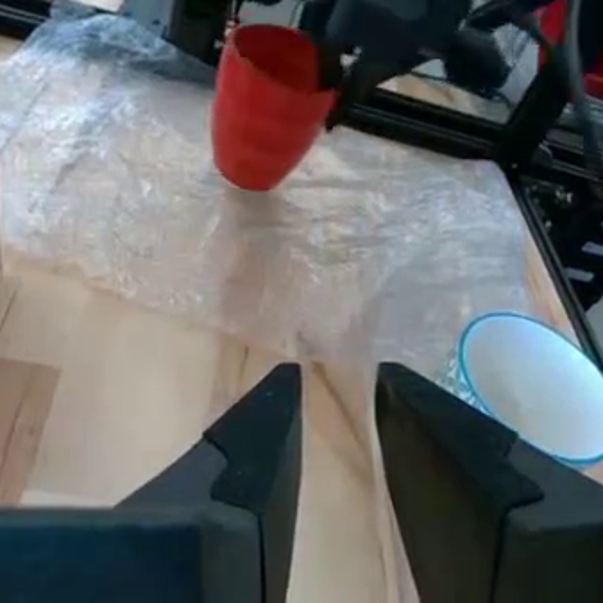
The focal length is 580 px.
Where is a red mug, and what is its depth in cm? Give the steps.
Location: (260, 106)
Edges: (262, 190), (285, 27)
Size in pixels = √((285 - 262)² + (190 - 27)²) = 165 px
Actual size ≈ 11.6 cm
Distance from the camera = focal length · actual size / size in pixels = 580 · 11.6 / 165 = 40.8 cm
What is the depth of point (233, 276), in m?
0.42
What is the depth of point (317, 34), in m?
0.38
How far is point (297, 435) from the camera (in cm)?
7.9
